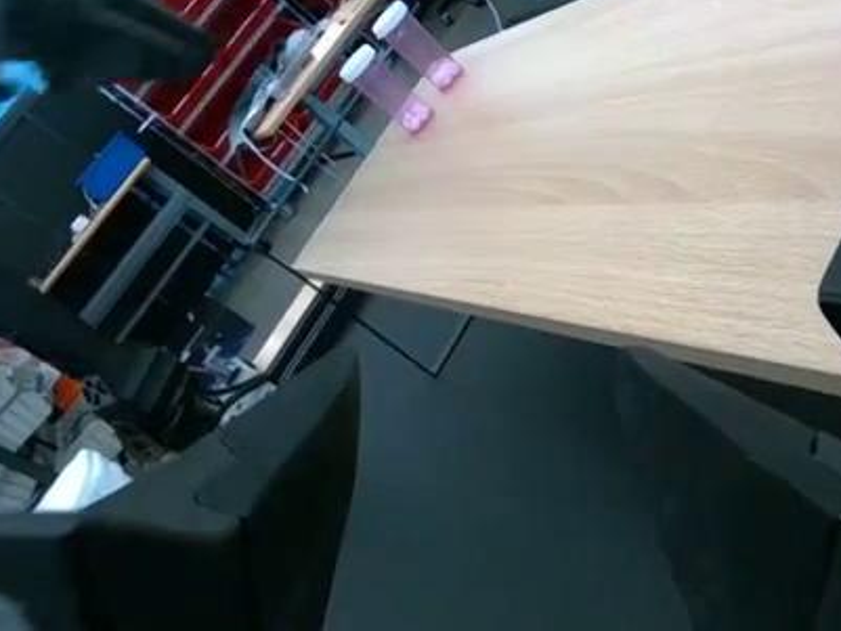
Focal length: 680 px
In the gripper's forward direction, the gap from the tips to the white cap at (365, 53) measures 35.7 centimetres.
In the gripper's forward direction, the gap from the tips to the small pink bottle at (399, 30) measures 36.7 centimetres.
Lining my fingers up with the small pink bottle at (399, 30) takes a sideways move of 2.6 centimetres to the left.
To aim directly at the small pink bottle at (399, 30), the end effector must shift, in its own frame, up.
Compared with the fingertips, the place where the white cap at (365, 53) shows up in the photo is higher.
